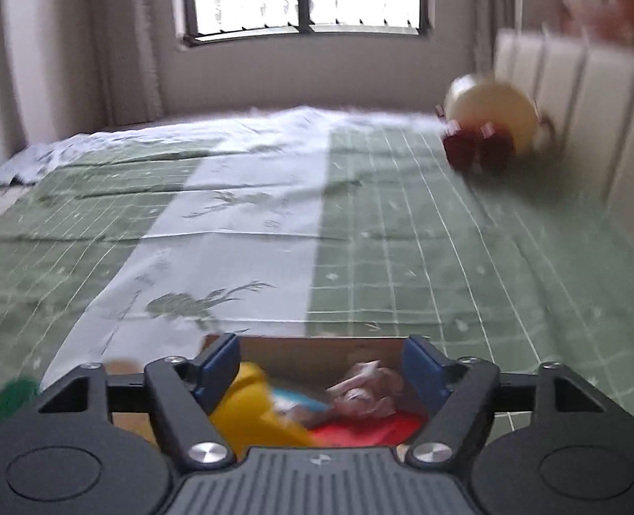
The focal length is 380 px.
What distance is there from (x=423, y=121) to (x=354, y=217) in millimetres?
692

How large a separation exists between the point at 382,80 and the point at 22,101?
189.7cm

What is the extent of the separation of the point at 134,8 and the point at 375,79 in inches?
57.34

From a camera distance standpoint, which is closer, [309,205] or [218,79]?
[309,205]

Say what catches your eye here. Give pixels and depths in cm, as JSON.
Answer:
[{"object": "pale pink crumpled soft toy", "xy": [366, 396], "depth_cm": 27.0}, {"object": "beige padded headboard", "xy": [622, 121], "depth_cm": 46.6}, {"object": "open brown cardboard box", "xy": [315, 346], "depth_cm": 31.3}, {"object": "green grid-patterned bedspread", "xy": [417, 238], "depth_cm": 55.0}]

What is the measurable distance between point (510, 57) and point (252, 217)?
3.034ft

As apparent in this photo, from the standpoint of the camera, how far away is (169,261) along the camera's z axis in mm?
532

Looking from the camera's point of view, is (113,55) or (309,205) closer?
(309,205)

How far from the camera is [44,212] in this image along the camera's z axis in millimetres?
719

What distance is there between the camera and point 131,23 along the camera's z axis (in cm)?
168.4

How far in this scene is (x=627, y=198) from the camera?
1.538 feet

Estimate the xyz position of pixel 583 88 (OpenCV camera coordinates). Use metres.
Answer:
(0.541, -0.342, 0.579)

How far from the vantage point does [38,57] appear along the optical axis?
1.343 m

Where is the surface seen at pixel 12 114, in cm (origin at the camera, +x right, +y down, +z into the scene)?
(-149.0, -68.7, 131.2)

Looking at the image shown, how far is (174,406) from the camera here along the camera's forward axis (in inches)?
2.77

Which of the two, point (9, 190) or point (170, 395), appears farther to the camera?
point (9, 190)

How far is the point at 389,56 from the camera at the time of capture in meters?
1.840

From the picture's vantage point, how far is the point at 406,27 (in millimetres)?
1788
